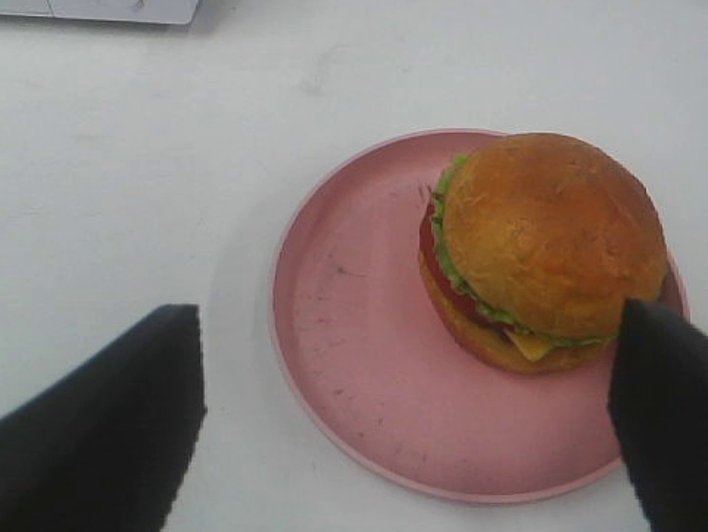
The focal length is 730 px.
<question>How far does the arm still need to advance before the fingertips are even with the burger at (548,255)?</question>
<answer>17.2 centimeters</answer>
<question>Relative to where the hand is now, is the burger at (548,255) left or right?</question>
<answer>Right</answer>
